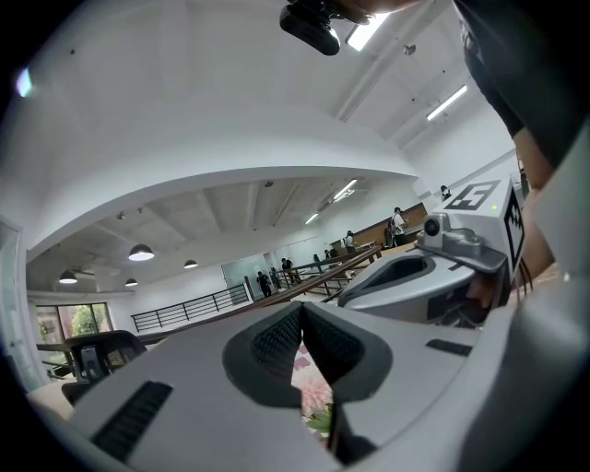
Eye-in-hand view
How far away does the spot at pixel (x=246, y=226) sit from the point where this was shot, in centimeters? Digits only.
516.5
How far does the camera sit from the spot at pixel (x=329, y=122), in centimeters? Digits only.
192.8
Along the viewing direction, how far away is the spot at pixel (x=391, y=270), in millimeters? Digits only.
121
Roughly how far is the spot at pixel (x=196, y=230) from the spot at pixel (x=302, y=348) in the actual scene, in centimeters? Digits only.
476.2
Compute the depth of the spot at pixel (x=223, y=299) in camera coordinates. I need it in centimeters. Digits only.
454.5
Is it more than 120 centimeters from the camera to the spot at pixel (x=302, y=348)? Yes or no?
no
